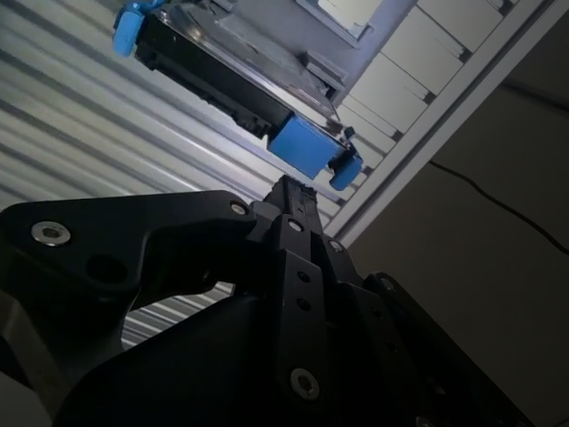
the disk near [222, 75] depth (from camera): 0.157m
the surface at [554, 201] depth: 1.302m
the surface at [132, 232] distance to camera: 0.079m
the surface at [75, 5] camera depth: 0.273m
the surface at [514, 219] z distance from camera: 1.328m
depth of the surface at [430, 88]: 0.314m
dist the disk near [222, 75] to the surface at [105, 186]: 0.245m
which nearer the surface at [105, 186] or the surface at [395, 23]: the surface at [395, 23]
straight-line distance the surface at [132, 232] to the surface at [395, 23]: 0.273m
